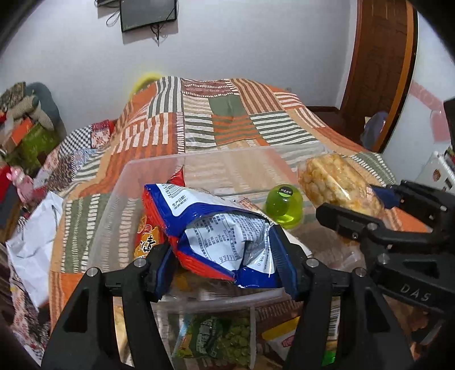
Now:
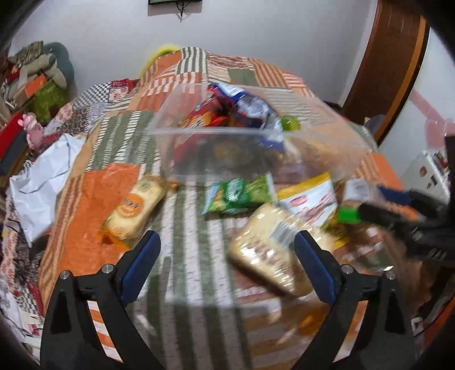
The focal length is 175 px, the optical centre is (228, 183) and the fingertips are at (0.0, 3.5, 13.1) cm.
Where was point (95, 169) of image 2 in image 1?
[68, 272]
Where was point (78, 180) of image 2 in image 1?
[58, 277]
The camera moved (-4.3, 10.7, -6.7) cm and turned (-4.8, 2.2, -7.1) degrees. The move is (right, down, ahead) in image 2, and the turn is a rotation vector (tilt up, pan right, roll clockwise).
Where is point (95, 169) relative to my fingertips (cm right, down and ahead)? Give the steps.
Same point in image 1: (68, 272)
Lens distortion: too large to triangulate
Estimated depth ≈ 21.0 cm
Right of the camera ≈ -20.3 cm
Down from the camera ≈ -2.2 cm
Offset = (right, down, depth) - fingertips = (-20.3, -2.2, 21.0) - (0.0, 3.5, 13.1) = (-20.3, -5.7, 7.9) cm
Would closing now pinch that exact spot? no
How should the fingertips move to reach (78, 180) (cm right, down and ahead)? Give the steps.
Same point in image 1: (58, 277)
Lens distortion: too large to triangulate
Estimated depth ≈ 20.6 cm
Right of the camera ≈ -24.2 cm
Down from the camera ≈ -0.5 cm
Offset = (right, down, depth) - fingertips = (-24.2, -0.5, 20.6) - (0.0, 3.5, 13.1) = (-24.2, -4.0, 7.5) cm
Would closing now pinch that exact spot? no
